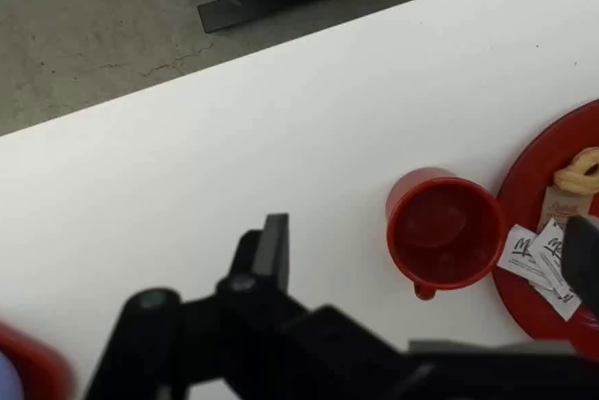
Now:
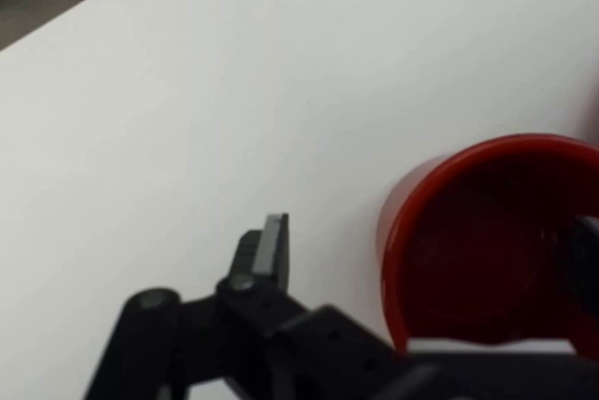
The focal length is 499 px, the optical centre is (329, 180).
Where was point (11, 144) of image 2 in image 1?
[217, 108]
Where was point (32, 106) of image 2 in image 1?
[231, 92]
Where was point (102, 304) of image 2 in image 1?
[245, 198]
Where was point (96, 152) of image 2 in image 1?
[259, 122]
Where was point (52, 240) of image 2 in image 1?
[227, 161]
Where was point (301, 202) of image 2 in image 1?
[355, 171]
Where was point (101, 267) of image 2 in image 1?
[248, 180]
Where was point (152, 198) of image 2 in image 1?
[282, 152]
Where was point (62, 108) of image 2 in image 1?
[246, 96]
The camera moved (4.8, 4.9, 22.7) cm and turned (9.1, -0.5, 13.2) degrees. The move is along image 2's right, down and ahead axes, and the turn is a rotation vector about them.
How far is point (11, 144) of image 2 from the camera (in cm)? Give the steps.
In image 1: (217, 108)
Lens distortion: small
Corrected for the turn = (217, 108) rotated by (-9.1, 0.5, -13.2) degrees = (218, 214)
Shift in x = 218 − 11 = 207 px
Pixels from centre = 218 − 329 = -111 px
Depth = (focal length × move right − pixels from centre × move ahead) ÷ shift = (499 × 4.8 − (-111) × 22.7) ÷ 207 = (2395.2 − (-2519.7)) ÷ 207 = 4914.9 ÷ 207 = 23.7 cm
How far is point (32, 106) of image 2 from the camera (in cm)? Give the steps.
In image 1: (231, 92)
Lens distortion: small
Corrected for the turn = (231, 92) rotated by (-9.1, 0.5, -13.2) degrees = (228, 195)
Shift in x = 228 − 32 = 196 px
Pixels from centre = 228 − 329 = -101 px
Depth = (focal length × move right − pixels from centre × move ahead) ÷ shift = (499 × 4.8 − (-101) × 22.7) ÷ 196 = (2395.2 − (-2292.7)) ÷ 196 = 4687.9 ÷ 196 = 23.9 cm
